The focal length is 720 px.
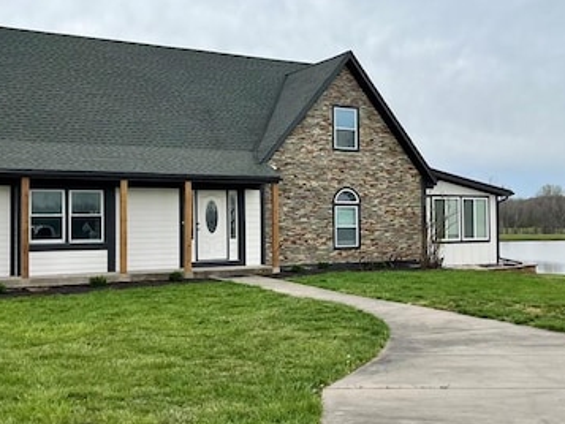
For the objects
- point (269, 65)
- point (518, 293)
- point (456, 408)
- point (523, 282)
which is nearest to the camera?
point (456, 408)

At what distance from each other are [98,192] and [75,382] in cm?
1237

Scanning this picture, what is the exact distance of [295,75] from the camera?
2414 centimetres

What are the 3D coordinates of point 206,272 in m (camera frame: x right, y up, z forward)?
(-1.98, -1.61, 19.43)

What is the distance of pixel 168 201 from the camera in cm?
1993

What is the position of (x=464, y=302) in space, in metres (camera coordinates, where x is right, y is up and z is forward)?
(3.25, -1.63, 12.64)

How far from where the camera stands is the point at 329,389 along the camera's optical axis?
259 inches

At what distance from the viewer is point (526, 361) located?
25.4ft

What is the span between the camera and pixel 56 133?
19056 millimetres

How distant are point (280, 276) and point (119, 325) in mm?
9060

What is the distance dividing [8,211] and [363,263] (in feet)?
32.4

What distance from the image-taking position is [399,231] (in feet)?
74.1

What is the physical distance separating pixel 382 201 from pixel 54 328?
13.4 meters

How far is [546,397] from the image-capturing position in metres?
6.11

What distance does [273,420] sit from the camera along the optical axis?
5.50 metres

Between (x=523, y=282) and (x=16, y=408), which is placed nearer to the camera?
(x=16, y=408)

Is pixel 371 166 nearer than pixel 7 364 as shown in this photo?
No

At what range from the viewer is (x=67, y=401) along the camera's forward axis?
621 centimetres

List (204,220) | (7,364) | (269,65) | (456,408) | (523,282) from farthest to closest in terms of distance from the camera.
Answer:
(269,65), (204,220), (523,282), (7,364), (456,408)

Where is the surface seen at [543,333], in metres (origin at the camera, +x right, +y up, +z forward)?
(3.62, -1.68, 9.71)

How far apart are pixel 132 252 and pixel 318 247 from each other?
5.32m

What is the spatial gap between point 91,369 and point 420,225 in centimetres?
1672
